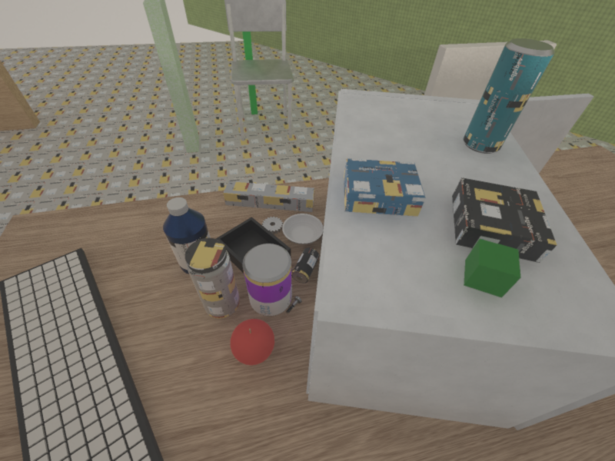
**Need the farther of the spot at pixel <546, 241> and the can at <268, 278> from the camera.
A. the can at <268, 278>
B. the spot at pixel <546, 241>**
A.

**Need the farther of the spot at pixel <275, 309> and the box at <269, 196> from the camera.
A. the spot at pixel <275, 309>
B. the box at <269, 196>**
B.

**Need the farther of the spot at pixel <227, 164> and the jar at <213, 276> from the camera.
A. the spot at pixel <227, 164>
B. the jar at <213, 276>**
A.

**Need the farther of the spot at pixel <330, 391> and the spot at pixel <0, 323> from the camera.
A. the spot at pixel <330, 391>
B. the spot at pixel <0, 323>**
B.

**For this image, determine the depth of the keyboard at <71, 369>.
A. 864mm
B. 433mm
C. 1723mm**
B.

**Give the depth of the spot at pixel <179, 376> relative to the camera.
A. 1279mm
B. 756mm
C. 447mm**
C.

